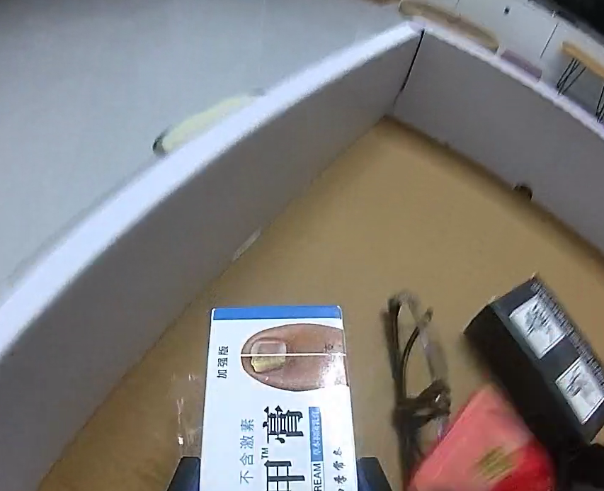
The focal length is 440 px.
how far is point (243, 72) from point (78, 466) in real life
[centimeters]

~162.7 cm

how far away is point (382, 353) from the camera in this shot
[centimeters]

~23.5 cm

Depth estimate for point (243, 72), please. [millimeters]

~1590 mm

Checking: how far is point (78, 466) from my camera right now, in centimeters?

~16.7 cm

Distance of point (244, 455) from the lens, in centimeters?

~9.6 cm

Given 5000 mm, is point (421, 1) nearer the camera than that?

Yes

